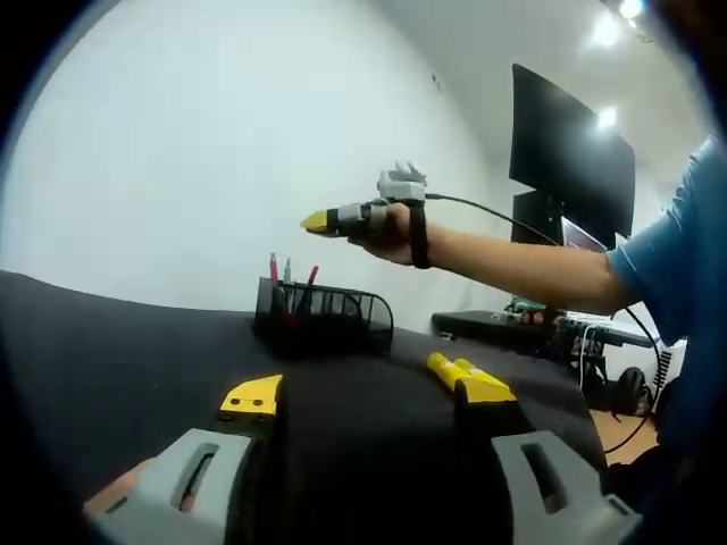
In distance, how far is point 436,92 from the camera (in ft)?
3.874

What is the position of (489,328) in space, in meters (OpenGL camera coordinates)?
(0.627, -0.287, -1.114)

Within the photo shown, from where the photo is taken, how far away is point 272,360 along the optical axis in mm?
284

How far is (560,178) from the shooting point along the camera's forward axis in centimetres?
43.4

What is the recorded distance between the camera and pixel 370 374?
30.4 cm

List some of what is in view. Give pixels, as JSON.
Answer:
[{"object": "black mesh holder", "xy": [324, 318]}, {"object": "black table", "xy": [125, 352]}, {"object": "dark monitor", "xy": [568, 148]}]

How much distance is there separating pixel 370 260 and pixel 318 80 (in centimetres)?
67.8

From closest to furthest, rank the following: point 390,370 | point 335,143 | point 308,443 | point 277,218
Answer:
point 308,443 → point 390,370 → point 277,218 → point 335,143

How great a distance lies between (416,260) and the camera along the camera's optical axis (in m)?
0.303

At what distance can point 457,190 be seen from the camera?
139.2cm

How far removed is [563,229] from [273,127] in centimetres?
78.9

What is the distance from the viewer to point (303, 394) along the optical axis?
21.3cm

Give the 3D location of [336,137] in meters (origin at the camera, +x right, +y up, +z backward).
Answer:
(-0.103, 0.443, -0.693)

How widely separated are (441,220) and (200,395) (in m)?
1.303

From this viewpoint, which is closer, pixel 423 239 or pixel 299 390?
pixel 299 390

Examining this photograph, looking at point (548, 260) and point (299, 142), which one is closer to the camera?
point (548, 260)

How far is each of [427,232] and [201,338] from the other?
35.0 centimetres

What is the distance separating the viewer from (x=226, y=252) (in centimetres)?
48.8
